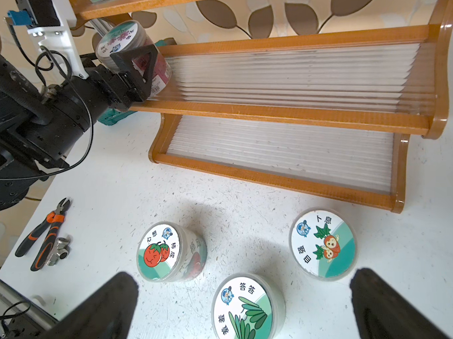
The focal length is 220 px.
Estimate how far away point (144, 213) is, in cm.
49.1
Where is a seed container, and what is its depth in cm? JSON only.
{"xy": [119, 41], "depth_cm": 34.5}
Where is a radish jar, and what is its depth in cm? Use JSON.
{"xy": [322, 243], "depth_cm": 27.7}
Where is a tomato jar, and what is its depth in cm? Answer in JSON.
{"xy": [158, 253], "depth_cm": 34.3}
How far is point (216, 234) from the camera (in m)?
0.418
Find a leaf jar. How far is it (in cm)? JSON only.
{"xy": [242, 315], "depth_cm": 27.2}
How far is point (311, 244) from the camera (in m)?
0.280
